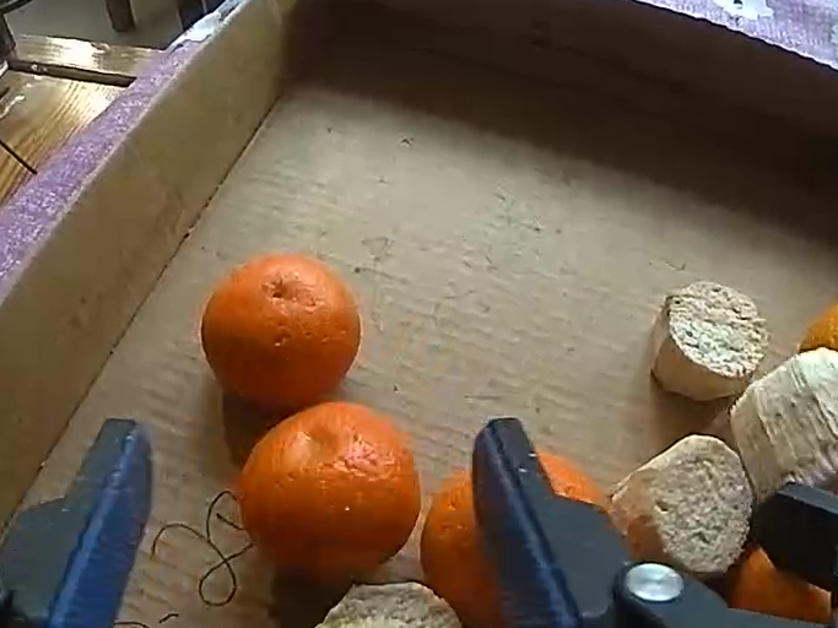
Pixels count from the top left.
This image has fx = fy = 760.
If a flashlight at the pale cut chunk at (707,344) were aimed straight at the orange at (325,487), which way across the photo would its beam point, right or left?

left

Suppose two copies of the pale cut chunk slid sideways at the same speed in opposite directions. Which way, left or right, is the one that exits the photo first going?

right

